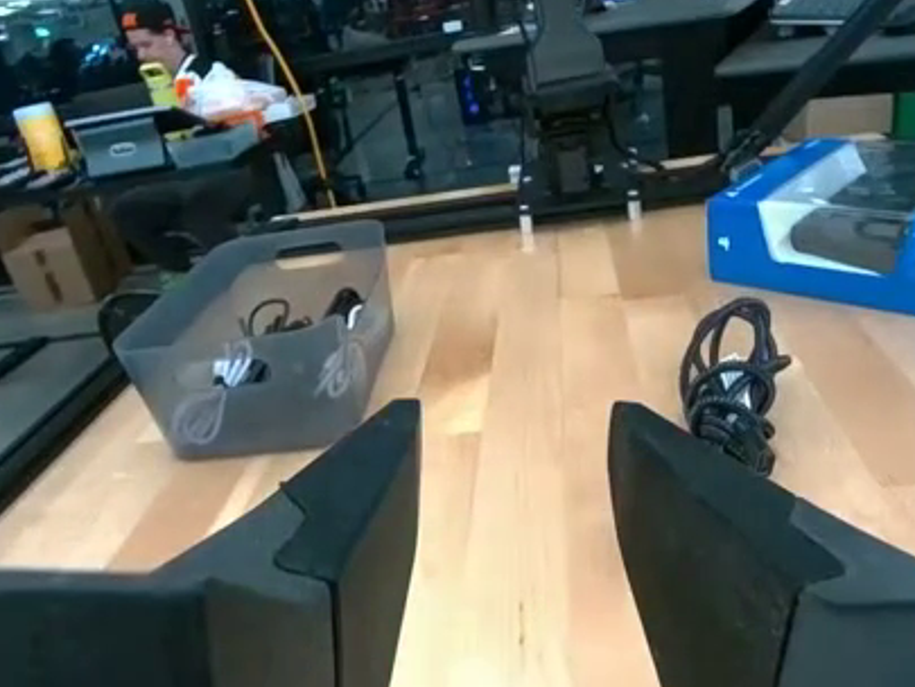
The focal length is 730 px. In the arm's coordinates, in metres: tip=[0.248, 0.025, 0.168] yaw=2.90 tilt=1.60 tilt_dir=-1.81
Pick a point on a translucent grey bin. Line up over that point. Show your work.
Translucent grey bin: at (290, 412)
Where the gripper would land: below the image
Gap right in the image ≈ -0.128 m
Gap up in the image ≈ 0.292 m
Image right, in the arm's axes = (cos(yaw), sin(yaw)) = (cos(2.90), sin(2.90)) = (-0.971, 0.239)
Image up, in the arm's axes = (-sin(yaw), cos(yaw)) = (-0.239, -0.971)
Move = gap right × image right + gap up × image up = -0.128 × (-0.971, 0.239) + 0.292 × (-0.239, -0.971) = (0.055, -0.314) m
Target = tip + move = (0.248, 0.025) + (0.055, -0.314) = (0.303, -0.289) m
Length of the move = √(0.055² + (-0.314)²) = 0.319 m
Lined up before moving (within 0.02 m)? 0.319 ≥ 0.02, so no
